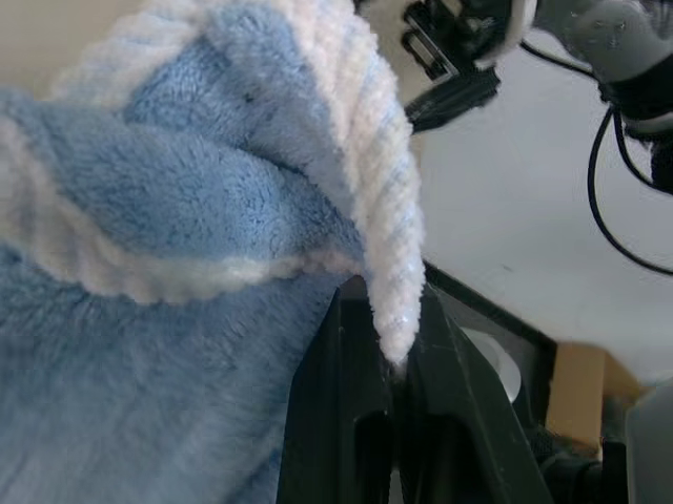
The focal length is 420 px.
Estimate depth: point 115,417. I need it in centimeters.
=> 8.2 cm
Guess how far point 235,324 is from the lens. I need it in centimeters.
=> 8.5 cm
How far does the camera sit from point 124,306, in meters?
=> 0.077 m
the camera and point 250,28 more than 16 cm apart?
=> no
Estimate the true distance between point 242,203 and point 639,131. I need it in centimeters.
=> 29.0 cm
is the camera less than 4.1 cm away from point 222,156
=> no
